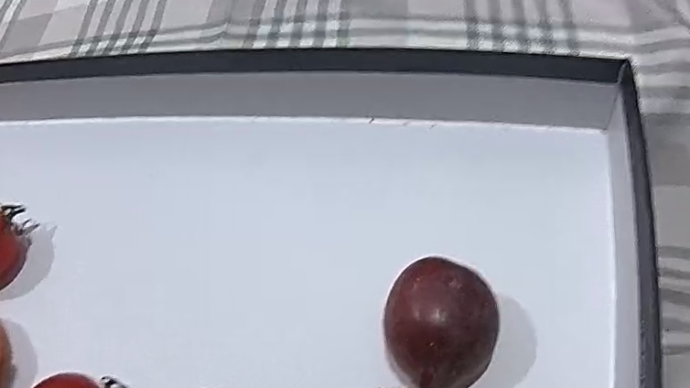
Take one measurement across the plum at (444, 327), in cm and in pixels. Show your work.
True size ≈ 3.7 cm
Edge pixels: (385, 308), (495, 344)
Size in the image = √((495 − 385)² + (344 − 308)²) = 116 px
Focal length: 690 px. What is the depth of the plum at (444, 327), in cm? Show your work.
Distance = focal length × true size ÷ size in the image = 690 × 3.7 ÷ 116 = 22.0 cm
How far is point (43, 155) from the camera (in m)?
0.313
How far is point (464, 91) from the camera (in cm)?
25.3
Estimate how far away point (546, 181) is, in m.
0.251
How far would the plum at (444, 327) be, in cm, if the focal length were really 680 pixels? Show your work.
Distance = focal length × true size ÷ size in the image = 680 × 3.7 ÷ 116 = 21.7 cm
